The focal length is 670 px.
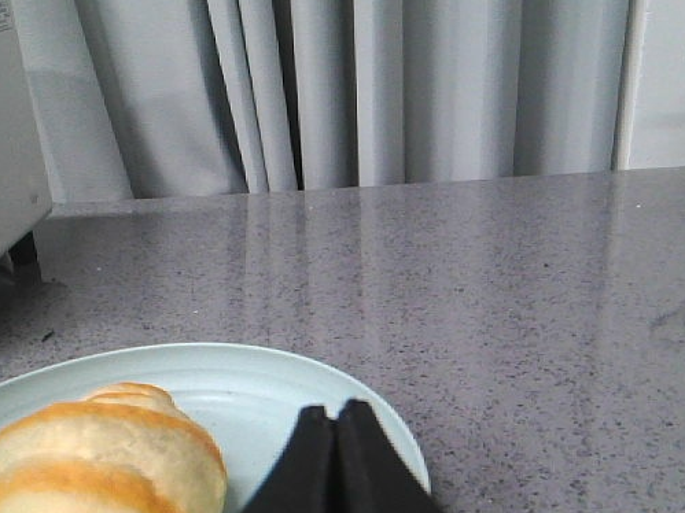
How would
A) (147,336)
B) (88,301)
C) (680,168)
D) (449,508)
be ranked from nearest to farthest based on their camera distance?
(449,508), (147,336), (88,301), (680,168)

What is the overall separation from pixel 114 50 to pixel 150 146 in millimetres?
93

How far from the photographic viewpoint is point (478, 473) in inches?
10.11

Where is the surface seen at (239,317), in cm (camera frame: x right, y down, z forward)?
(-6.1, 3.6, 39.6)

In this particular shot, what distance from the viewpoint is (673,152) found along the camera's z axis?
0.677 meters

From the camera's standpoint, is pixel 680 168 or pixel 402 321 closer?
pixel 402 321

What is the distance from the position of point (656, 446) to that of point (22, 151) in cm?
41.7

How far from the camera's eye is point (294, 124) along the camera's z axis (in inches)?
26.38

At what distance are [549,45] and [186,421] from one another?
57.7cm

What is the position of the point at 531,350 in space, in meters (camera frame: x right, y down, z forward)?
(0.097, 0.048, 0.344)

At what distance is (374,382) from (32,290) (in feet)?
0.840

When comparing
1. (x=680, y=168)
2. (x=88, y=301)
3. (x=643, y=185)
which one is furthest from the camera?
(x=680, y=168)

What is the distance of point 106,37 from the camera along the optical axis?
641mm

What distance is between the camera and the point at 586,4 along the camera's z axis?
2.089 feet

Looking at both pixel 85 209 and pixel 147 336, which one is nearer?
pixel 147 336

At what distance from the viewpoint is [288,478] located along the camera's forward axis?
0.284 ft

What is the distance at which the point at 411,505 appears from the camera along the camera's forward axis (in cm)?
8.0

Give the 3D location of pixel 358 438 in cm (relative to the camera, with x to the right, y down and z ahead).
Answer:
(0.2, 2.6, 9.7)

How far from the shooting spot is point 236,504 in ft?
0.806

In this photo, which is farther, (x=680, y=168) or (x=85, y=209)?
(x=680, y=168)

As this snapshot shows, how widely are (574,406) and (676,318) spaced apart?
11.5 cm

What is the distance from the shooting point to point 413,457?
0.226m

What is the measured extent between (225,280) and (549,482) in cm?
26.2
